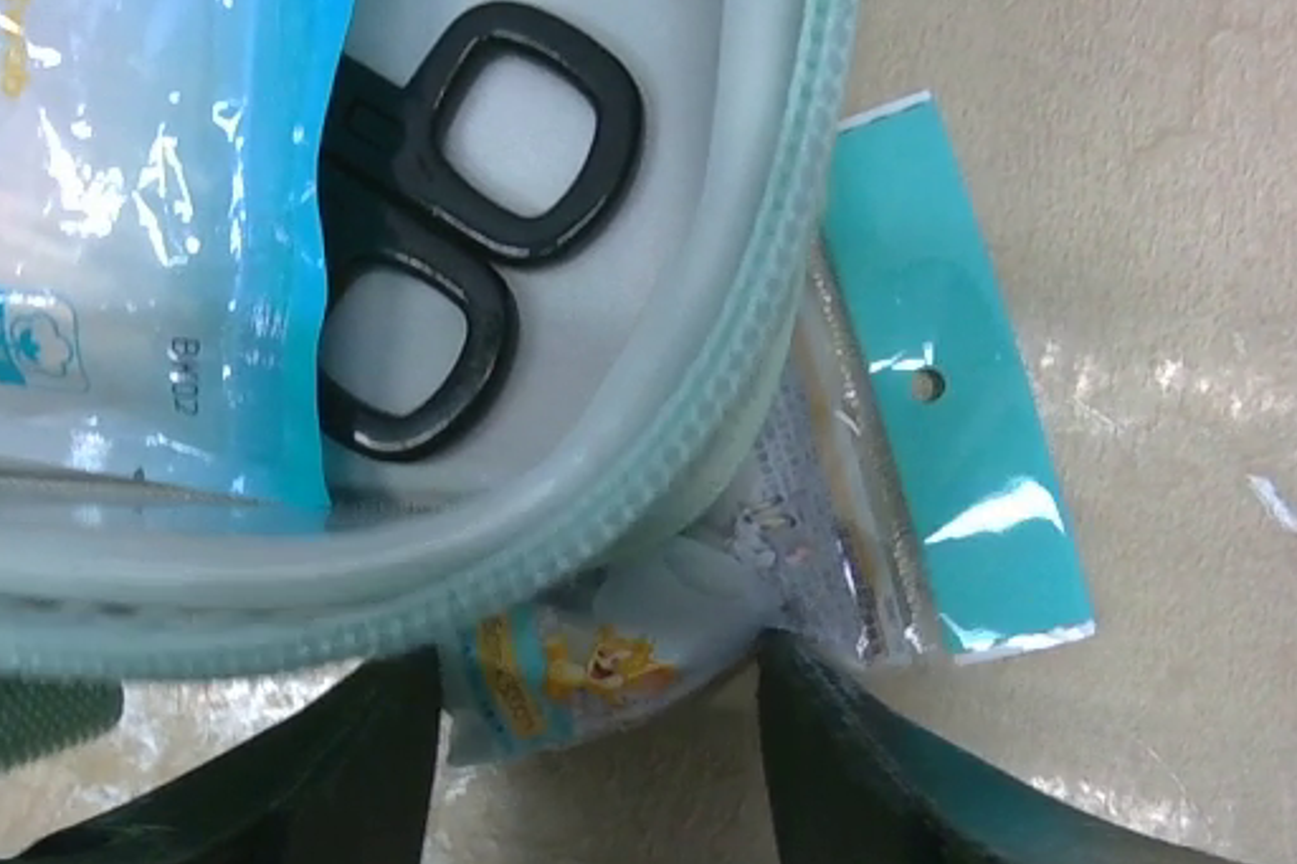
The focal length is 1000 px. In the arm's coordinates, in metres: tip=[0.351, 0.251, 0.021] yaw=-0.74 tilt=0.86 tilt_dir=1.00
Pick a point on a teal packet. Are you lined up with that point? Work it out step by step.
Teal packet: pixel (49, 249)
Where the gripper would land if lowered vertically: (598, 657)
Gap right in the image ≈ -0.068 m
Gap up in the image ≈ 0.057 m
Image right, in the arm's axes = (cos(yaw), sin(yaw)) = (cos(-0.74), sin(-0.74)) = (0.738, -0.674)
Image up, in the arm's axes = (-sin(yaw), cos(yaw)) = (0.674, 0.738)
Move = gap right * image right + gap up * image up = -0.068 * (0.738, -0.674) + 0.057 * (0.674, 0.738) = (-0.012, 0.088) m
Target = tip + move = (0.351, 0.251) + (-0.012, 0.088) = (0.339, 0.339) m
Length of the move = sqrt((-0.012)^2 + 0.088^2) = 0.089 m
Lined up (within 0.02 m)? 0.089 >= 0.02, so no
